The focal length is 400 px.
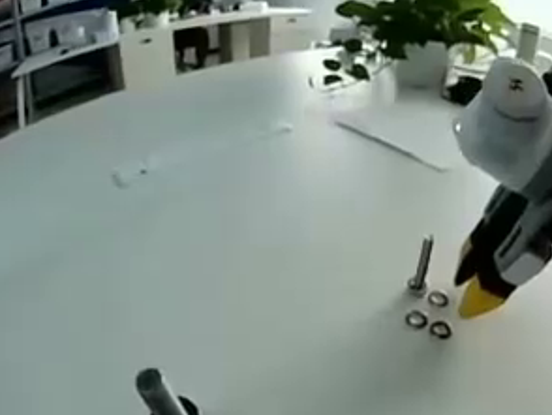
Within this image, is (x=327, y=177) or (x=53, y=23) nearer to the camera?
(x=327, y=177)

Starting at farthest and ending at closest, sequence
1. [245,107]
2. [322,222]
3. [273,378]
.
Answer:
[245,107] → [322,222] → [273,378]

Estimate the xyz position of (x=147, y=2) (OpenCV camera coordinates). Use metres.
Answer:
(-1.169, -1.824, 3.046)

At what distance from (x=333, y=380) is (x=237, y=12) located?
368.0cm

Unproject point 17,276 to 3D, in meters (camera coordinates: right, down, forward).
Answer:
(-0.311, 0.065, 0.396)

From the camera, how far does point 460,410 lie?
0.23m

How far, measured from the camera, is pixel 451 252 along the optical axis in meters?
0.38

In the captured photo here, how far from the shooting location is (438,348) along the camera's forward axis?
0.920ft

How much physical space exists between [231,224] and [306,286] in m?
0.13

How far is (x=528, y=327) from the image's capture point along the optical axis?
0.940 ft

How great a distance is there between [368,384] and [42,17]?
19.264 ft

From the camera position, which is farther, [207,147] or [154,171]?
[207,147]

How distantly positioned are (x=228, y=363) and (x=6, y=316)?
0.862 feet

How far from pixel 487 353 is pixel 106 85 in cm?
530.4

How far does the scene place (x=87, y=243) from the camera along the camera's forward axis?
43.6 centimetres

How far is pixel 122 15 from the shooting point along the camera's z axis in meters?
3.17

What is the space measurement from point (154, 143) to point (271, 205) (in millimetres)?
308

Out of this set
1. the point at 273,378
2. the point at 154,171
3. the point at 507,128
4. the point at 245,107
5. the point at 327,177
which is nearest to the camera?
the point at 507,128

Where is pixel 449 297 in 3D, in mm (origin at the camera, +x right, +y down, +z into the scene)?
(156, 78, 326)

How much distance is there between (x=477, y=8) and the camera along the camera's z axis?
2.502 ft

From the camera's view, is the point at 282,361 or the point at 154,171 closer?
the point at 282,361

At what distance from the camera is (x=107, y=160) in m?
0.63

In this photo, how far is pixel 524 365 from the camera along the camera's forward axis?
25.5 cm
